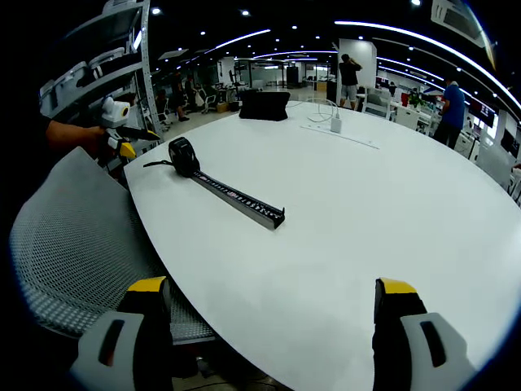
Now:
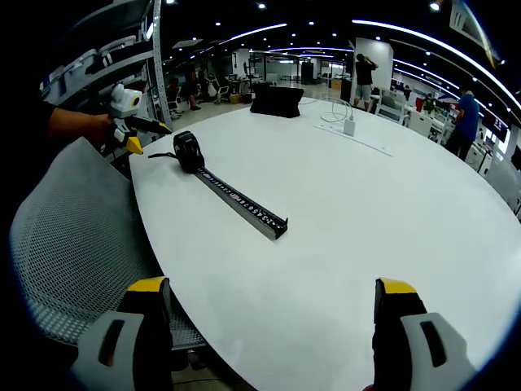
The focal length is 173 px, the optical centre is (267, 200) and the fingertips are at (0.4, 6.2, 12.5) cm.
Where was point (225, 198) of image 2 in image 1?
[223, 197]
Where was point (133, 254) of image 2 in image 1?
[134, 253]
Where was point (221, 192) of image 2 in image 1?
[219, 192]
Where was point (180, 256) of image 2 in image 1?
[182, 251]
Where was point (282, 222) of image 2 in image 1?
[279, 212]
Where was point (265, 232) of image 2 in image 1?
[263, 223]
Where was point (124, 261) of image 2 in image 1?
[127, 259]
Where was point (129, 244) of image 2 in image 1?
[131, 244]
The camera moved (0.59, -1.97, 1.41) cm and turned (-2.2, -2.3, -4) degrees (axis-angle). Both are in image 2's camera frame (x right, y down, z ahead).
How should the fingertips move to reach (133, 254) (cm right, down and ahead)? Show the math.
Same point in image 1: (134, 253)
Lens distortion: too large to triangulate
Depth ~ 19.5 cm
Right of the camera ~ -20.4 cm
Down from the camera ~ 8.3 cm
From the fingertips = (right, down, depth) - fingertips = (-20.4, 8.3, 19.5) - (0.4, 6.2, 12.5) = (-20.8, 2.1, 7.0) cm
Between the fingers? no
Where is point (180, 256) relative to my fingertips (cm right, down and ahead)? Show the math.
Same point in image 1: (182, 251)
Lens distortion: significant, but it mostly cancels in the depth
Corrected for the turn = (182, 251) rotated by (2.2, 2.3, 4) degrees = (188, 237)
Parallax in y = 237 - 256 = -19 px
Pixels from centre = 237 - 200 = 37 px
Depth = (focal length * move down - pixels from centre * move ahead) / parallax = (173 * (-1.97) - 37 * 1.41) / (-19) = (-340.81 - 52.17) / (-19) = -392.98 / (-19) = 20.7 cm
Right of the camera ~ -11.9 cm
Down from the camera ~ 7.7 cm
From the fingertips = (right, down, depth) - fingertips = (-11.9, 7.7, 20.7) - (0.4, 6.2, 12.5) = (-12.3, 1.5, 8.2) cm
Between the fingers? no
